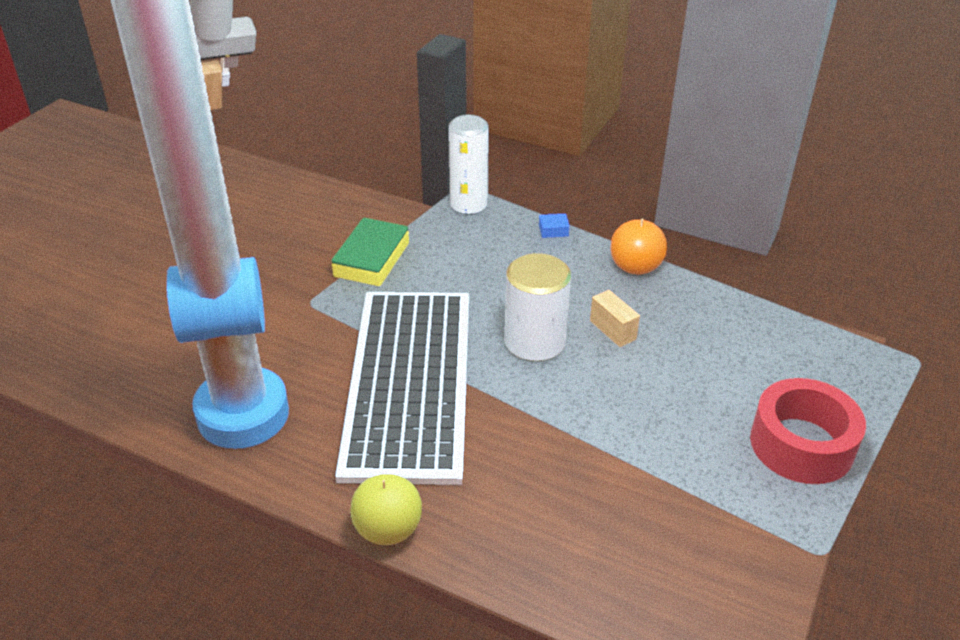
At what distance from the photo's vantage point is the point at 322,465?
1.006 meters

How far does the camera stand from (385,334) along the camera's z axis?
1.142 meters

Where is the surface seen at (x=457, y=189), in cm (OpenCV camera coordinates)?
(-3.2, -18.3, 133.5)

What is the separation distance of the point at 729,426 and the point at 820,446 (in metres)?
0.111

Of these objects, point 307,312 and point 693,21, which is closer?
point 307,312

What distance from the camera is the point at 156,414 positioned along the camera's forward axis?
3.482ft

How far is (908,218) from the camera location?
269.3cm

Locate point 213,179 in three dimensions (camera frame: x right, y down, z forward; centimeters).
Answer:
(-23.7, -12.5, 84.5)

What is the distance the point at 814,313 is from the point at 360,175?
1353 mm

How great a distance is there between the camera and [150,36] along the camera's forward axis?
74.5 cm

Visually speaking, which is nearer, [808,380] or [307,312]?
[808,380]

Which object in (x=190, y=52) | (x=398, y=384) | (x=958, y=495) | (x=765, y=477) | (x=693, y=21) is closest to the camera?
(x=190, y=52)

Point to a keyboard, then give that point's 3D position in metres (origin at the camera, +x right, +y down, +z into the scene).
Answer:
[408, 390], at (-0.081, 0.079, 1.071)

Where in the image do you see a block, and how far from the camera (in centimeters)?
(213,83), 113.6 centimeters

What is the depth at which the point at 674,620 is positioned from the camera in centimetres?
86.8

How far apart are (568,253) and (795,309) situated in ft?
4.217

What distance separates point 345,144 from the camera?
2.991 metres

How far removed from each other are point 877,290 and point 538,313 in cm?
167.2

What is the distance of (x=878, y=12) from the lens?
3.789 m
